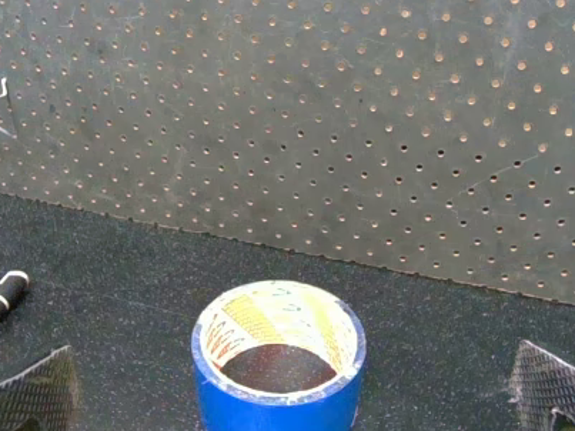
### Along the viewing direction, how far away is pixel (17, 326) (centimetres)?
Roughly 32.0 centimetres from the viewpoint.

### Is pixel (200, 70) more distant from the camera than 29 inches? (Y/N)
N

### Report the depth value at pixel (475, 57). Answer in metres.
Pixel (475, 57) sits about 0.294 metres away.

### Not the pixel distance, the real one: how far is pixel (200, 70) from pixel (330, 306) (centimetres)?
roughly 20.3 centimetres

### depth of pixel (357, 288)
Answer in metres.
The depth is 0.362 metres.

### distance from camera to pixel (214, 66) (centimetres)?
35.1 centimetres from the camera.

